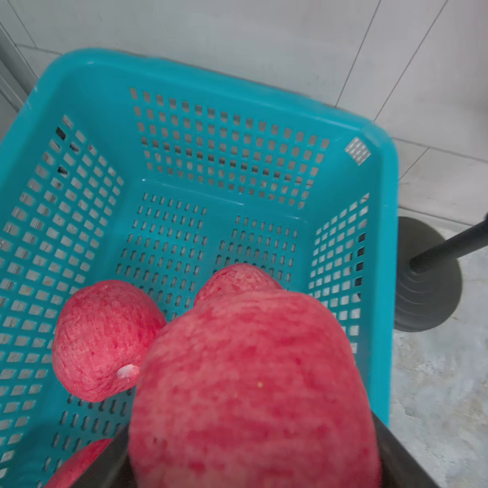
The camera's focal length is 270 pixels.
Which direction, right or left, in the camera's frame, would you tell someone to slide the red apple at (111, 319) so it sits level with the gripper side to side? right
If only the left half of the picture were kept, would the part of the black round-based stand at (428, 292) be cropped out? yes
